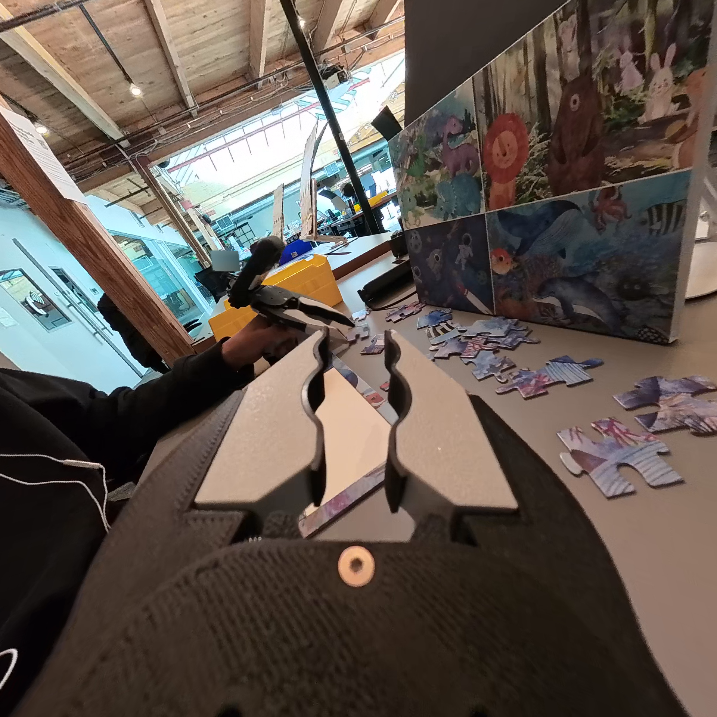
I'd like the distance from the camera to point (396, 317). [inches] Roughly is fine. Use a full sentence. Seen from the camera, point (396, 317) lies at a depth of 18 in.
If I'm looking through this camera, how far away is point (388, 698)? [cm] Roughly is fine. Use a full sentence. Along the camera's viewing axis, point (388, 698) is 4 cm out.
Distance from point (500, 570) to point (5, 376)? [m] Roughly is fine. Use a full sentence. Going straight from point (5, 376) to point (500, 570) covers 0.57 m.
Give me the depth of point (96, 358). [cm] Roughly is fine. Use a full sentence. The camera is separated from point (96, 358) by 417 cm.
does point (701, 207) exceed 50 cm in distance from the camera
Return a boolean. False
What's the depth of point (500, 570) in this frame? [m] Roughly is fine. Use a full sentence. From the viewpoint of this photo, point (500, 570) is 0.05 m away.
